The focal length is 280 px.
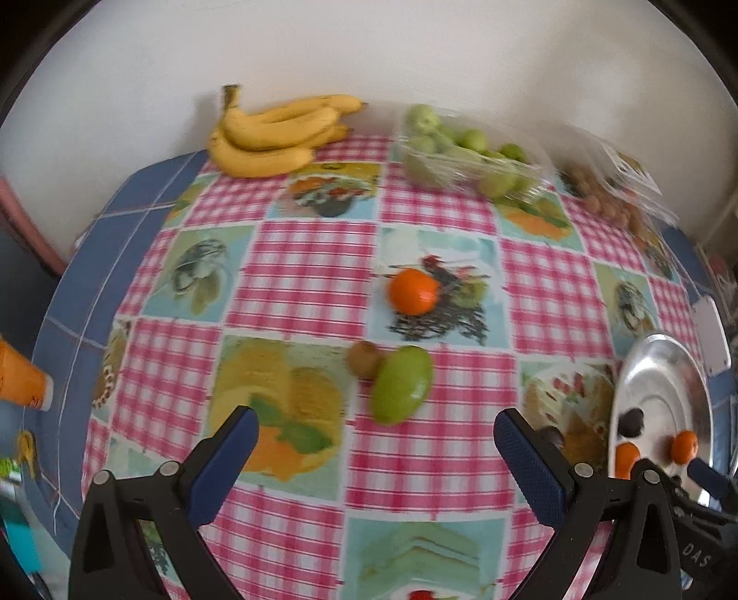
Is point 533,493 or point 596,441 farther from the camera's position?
point 596,441

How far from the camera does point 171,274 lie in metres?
0.250

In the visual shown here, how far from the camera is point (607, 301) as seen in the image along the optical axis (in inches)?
9.09

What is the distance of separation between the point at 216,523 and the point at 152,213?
1.361 ft

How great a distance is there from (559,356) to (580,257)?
134mm

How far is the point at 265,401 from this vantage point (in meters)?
0.197

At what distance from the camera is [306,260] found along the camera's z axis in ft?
0.823

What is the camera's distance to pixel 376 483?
0.563 ft

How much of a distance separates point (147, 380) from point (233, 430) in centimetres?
20.2

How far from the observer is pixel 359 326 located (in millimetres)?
223

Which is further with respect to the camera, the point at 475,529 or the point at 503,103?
the point at 503,103

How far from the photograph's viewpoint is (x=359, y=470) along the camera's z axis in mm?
176

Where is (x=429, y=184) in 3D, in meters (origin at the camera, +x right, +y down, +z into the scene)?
(0.061, -0.153, 0.280)

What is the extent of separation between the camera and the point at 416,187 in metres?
0.295

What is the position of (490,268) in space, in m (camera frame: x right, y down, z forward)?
(0.108, -0.053, 0.246)

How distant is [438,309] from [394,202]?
0.132 metres

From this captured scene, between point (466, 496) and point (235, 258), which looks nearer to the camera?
point (466, 496)
